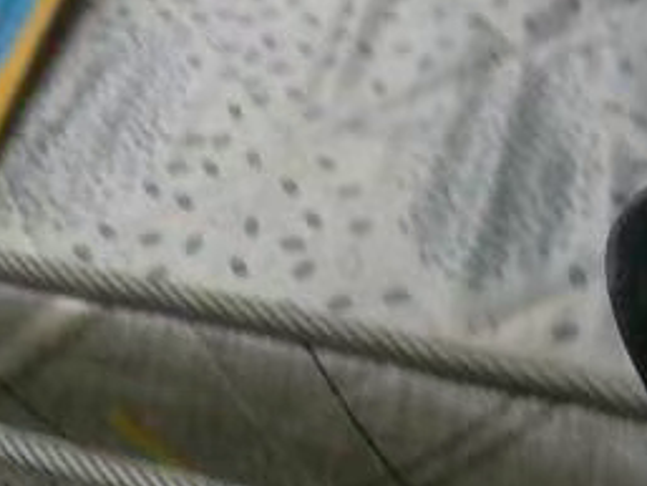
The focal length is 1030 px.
Is point column 633, row 240 further away from the camera than point column 540, row 162? True or false?
Answer:
false
What's the depth to point column 26, row 376? Answer in a sentence.
Answer:
Relative to the camera, point column 26, row 376 sits at a depth of 362 millimeters.
Is point column 529, row 431 less than 200 millimeters from the camera? True or false?
Answer:
false
